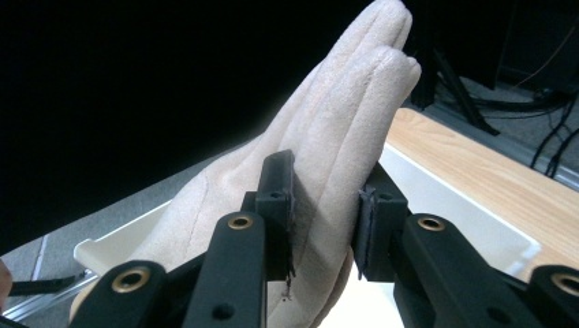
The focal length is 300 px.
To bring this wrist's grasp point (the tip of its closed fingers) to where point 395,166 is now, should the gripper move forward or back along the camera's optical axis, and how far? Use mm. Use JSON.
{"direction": "forward", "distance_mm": 150}

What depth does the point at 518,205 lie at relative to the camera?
13.63 inches

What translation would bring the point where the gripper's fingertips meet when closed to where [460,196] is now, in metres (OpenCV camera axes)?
(0.110, 0.016, 0.093)

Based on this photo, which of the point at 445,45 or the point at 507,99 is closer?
the point at 445,45

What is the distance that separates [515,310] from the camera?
0.154ft

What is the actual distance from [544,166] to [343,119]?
52.91 inches

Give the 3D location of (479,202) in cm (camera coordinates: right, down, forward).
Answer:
(23.3, 4.8, 35.9)

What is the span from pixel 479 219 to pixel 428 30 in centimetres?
123.6

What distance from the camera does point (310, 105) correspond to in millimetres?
105

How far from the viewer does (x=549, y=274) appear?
0.191 ft

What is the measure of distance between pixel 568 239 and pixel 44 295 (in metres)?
1.647

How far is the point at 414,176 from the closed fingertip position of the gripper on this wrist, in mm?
163

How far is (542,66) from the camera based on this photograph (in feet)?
3.697

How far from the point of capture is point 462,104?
4.200 ft

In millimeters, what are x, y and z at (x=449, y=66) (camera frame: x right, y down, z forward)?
(688, -416, 1261)

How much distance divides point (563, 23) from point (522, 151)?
0.449m

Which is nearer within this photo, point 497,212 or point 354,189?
point 354,189

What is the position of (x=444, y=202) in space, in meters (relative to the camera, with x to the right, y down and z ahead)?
(0.118, 0.030, 0.224)

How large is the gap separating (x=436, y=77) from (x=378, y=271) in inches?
59.25

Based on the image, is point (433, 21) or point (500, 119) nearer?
point (433, 21)

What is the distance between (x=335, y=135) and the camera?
88mm

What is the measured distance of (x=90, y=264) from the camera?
0.869ft

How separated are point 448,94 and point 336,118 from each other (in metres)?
1.609

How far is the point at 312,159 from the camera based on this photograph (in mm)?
90

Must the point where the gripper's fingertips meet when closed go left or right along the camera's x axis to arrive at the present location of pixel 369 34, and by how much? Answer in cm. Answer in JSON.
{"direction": "right", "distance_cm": 1.8}

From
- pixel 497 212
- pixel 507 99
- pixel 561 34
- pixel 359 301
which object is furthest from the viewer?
pixel 507 99

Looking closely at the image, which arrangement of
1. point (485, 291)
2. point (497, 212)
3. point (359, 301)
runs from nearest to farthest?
point (485, 291)
point (359, 301)
point (497, 212)
